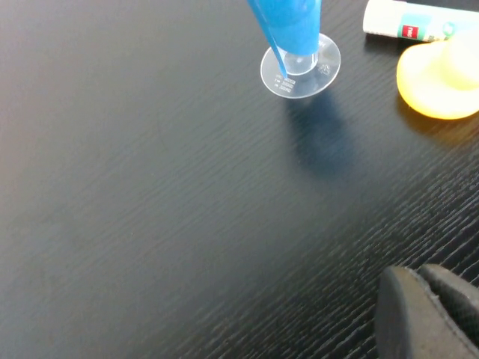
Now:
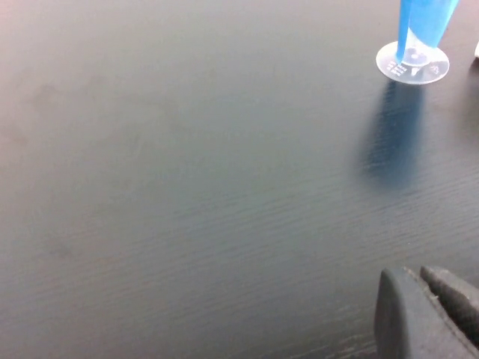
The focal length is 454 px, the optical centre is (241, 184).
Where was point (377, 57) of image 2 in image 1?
[261, 73]
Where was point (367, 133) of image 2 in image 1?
[274, 184]
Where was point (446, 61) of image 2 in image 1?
[335, 52]
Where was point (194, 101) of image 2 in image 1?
[87, 198]
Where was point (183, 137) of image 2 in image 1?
[89, 252]
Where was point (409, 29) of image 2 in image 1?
[280, 48]
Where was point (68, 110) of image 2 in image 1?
out of view
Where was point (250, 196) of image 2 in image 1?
[175, 310]
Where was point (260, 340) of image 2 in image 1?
out of view
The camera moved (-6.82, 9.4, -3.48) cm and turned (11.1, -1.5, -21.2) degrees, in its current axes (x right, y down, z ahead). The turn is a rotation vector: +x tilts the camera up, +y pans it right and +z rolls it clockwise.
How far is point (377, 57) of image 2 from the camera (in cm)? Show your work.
In image 1: (261, 73)
Lens distortion: small
Corrected for the turn = (261, 73) rotated by (-11.1, 1.5, 21.2) degrees = (294, 177)
Disparity in y = 177 - 57 = 120 px
Pixels from centre = 177 - 184 = -7 px
Depth = (focal length · move down - pixels from centre · move ahead) / disparity = (454 · 9.4 - (-7) · (-3.48)) / 120 = (4267.6 - 24.36) / 120 = 4243.24 / 120 = 35.4 cm
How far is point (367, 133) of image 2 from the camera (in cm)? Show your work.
In image 1: (274, 184)
Lens distortion: small
Corrected for the turn = (274, 184) rotated by (-11.1, 1.5, 21.2) degrees = (268, 286)
Disparity in y = 286 - 133 = 153 px
Pixels from centre = 286 - 184 = 102 px
Depth = (focal length · move down - pixels from centre · move ahead) / disparity = (454 · 9.4 - 102 · (-3.48)) / 153 = (4267.6 - (-354.96)) / 153 = 4622.56 / 153 = 30.2 cm
